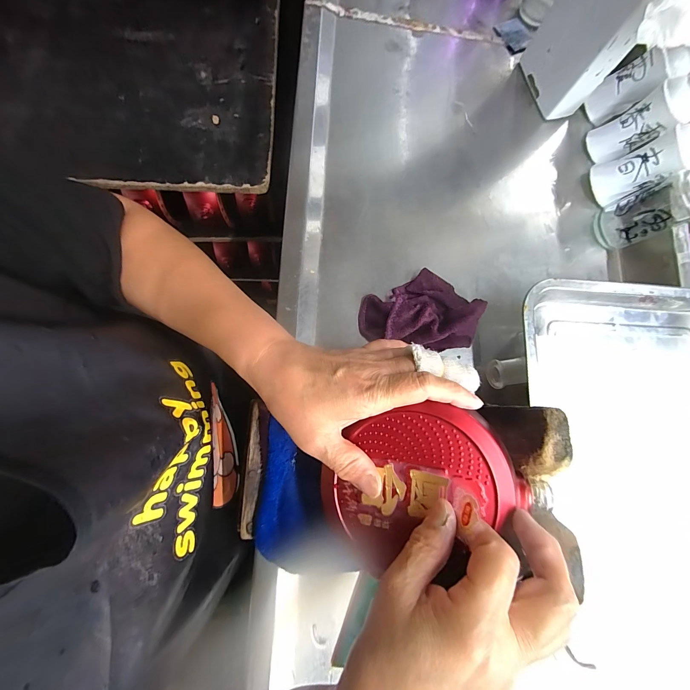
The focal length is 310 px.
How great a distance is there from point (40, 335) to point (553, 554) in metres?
0.305

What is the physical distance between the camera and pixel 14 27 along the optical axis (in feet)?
1.437

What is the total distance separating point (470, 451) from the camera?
0.209 meters

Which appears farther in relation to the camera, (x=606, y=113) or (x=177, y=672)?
(x=606, y=113)

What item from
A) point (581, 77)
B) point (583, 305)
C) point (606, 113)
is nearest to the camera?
point (583, 305)

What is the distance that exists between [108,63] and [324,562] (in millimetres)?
701

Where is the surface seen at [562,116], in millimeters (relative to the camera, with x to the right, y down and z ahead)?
(311, -327, 445)

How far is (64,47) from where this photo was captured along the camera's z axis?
446mm

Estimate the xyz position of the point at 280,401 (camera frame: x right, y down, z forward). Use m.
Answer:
(-0.044, 0.039, 0.211)

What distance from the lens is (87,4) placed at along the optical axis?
0.471 metres

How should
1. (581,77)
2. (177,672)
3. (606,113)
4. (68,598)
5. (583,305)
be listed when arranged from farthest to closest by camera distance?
(606,113) > (581,77) > (583,305) > (177,672) > (68,598)

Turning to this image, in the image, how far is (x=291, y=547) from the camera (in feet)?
0.855

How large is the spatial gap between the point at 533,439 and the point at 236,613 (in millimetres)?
304

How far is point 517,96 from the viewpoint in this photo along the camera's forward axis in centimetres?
47.2

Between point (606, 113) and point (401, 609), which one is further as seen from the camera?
point (606, 113)

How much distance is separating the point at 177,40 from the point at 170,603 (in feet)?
2.215

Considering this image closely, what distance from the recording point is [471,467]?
207 millimetres

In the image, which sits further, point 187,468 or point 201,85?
point 201,85

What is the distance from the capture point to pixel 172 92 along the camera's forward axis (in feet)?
1.460

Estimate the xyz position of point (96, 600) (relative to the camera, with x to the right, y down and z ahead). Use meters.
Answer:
(-0.136, 0.140, 0.170)

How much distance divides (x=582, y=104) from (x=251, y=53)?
487mm

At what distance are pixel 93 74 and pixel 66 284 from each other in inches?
17.78

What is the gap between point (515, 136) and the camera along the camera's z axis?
0.487 meters
